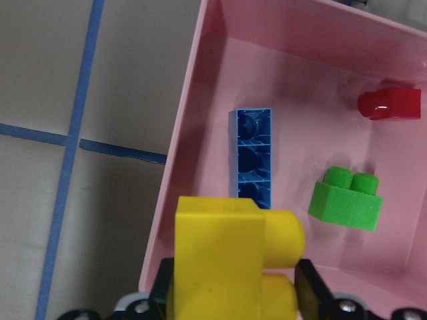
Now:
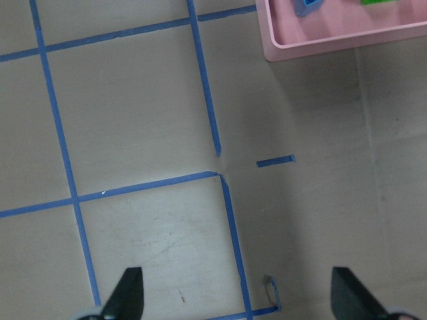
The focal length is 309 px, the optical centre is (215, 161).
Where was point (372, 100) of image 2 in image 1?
out of view
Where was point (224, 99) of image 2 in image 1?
[76, 271]
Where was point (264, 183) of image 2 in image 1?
out of view
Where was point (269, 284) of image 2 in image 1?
out of view
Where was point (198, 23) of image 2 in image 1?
[78, 149]
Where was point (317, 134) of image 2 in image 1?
out of view
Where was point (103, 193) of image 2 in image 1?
out of view
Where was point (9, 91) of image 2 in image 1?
out of view
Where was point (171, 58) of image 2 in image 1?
[14, 184]
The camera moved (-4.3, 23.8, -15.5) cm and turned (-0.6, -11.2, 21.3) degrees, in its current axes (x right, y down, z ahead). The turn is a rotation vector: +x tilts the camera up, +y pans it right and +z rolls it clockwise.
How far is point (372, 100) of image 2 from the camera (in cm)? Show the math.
Match in image 1: out of view, so can't triangulate
Depth ≈ 48.5 cm
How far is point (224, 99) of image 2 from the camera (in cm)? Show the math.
Match in image 1: (76, 271)
Lens distortion: small
Corrected for the turn = (76, 271) rotated by (0.6, 11.2, -21.3) degrees = (188, 292)
Shift in y = 292 - 99 = 193 px
Pixels from centre = 292 - 161 = 131 px
Depth = (focal length * move down - pixels from centre * move ahead) / shift = (309 * 23.8 - 131 * (-15.5)) / 193 = (7354.2 - (-2030.5)) / 193 = 9384.7 / 193 = 48.6 cm
